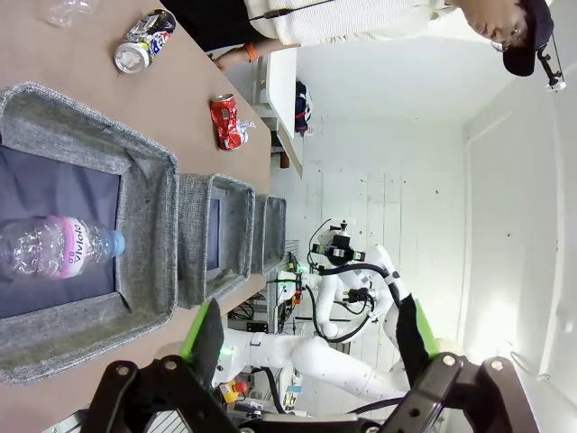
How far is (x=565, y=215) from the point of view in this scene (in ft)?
5.086

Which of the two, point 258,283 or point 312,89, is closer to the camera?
point 258,283

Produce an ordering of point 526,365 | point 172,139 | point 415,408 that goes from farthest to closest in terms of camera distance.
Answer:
1. point 526,365
2. point 172,139
3. point 415,408

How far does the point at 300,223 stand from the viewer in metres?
3.501

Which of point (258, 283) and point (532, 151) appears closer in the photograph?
point (258, 283)

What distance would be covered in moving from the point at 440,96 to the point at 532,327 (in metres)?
2.134

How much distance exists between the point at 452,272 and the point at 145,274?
11.367 feet

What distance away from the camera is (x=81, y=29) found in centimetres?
28.2

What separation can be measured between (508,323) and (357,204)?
6.374 feet

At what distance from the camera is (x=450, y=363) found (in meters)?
0.089

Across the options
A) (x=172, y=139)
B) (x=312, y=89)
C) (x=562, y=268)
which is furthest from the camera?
(x=312, y=89)

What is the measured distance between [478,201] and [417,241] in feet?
2.555

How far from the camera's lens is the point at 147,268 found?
0.419 metres

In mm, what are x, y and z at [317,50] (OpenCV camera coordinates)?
(201, -1284, 2237)

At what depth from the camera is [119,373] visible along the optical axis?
3.39 inches

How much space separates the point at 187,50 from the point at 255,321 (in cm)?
188.3

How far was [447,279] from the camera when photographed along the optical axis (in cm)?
324.4

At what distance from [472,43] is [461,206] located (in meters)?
1.912

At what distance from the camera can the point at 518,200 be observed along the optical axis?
216.6cm

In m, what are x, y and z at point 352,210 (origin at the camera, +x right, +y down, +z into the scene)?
(0.645, -0.111, 3.427)

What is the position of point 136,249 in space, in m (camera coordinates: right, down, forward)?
(-0.215, 0.039, 0.418)

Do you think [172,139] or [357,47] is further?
[357,47]

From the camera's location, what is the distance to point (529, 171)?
1987 millimetres
